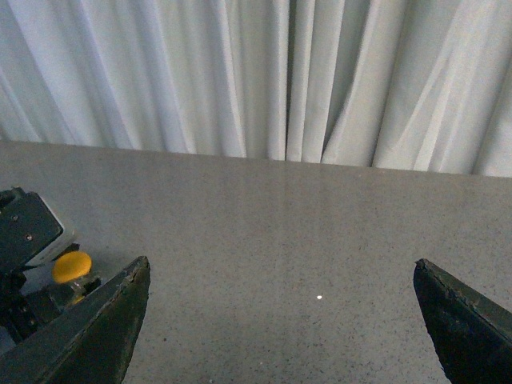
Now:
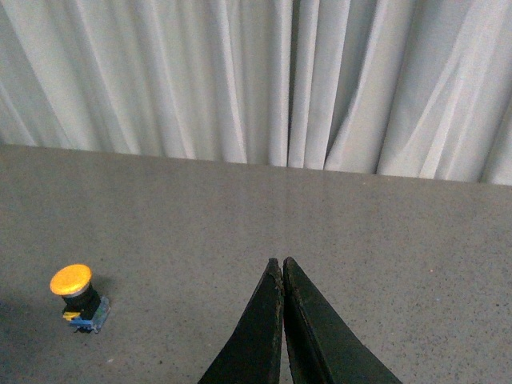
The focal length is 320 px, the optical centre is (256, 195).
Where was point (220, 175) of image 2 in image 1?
[220, 169]
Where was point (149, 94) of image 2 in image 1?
[151, 91]
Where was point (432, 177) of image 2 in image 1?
[425, 169]
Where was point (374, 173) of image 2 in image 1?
[369, 166]
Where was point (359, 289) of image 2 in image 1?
[353, 273]
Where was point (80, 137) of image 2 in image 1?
[83, 132]
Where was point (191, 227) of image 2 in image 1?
[192, 217]
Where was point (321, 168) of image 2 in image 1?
[318, 161]
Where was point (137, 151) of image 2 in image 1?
[139, 146]
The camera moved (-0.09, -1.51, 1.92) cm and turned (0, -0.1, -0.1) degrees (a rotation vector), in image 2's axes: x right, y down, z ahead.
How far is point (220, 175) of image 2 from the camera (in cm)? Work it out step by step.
Same point in image 1: (220, 169)
Lens distortion: small
Corrected for the turn = (220, 169) rotated by (0, 0.1, 0.1) degrees = (221, 169)
Shift in y = 169 - 175 = -6 px, too small to triangulate
Estimated depth: about 65.3 cm
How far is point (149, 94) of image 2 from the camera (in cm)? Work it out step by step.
Same point in image 1: (151, 91)
Lens distortion: small
Corrected for the turn = (151, 91) rotated by (0, 0.1, 0.1) degrees = (152, 91)
Shift in x = 152 - 149 = 3 px, too small to triangulate
Estimated depth: about 65.6 cm
